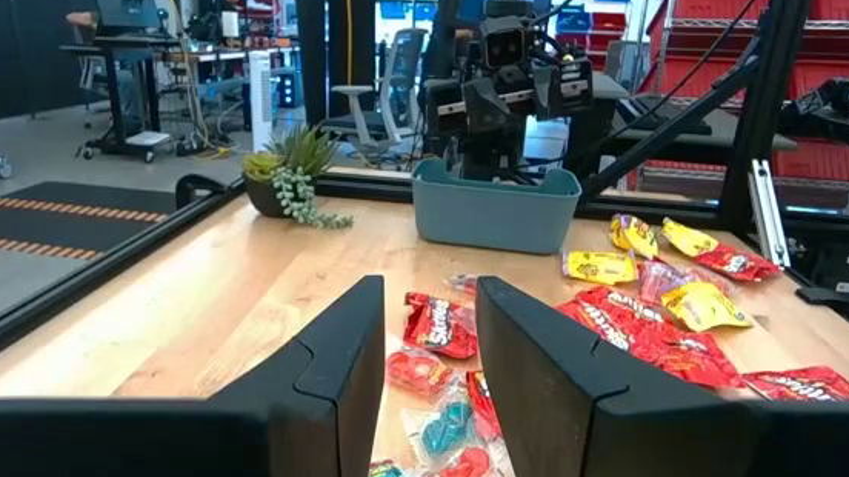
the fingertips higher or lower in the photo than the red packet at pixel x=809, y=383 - higher
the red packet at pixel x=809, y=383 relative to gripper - right 0.296 m, down 0.190 m, forward 0.203 m
